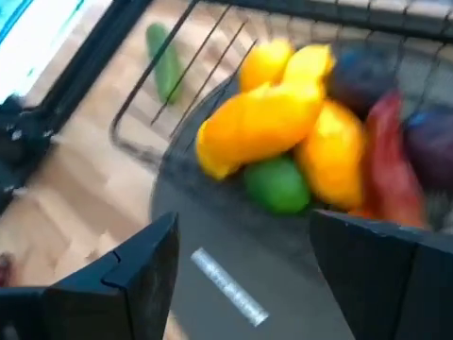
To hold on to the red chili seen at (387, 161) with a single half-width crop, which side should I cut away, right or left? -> Left.
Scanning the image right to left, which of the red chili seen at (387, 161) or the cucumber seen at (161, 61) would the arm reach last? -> The cucumber.
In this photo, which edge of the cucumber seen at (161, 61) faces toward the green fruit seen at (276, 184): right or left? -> Right.
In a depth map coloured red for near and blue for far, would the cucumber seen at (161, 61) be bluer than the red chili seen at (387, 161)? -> Yes.
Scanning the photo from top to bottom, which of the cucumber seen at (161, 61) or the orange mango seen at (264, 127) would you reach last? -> The orange mango.
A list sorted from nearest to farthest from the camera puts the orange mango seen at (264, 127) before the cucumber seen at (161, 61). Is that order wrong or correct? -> Correct.
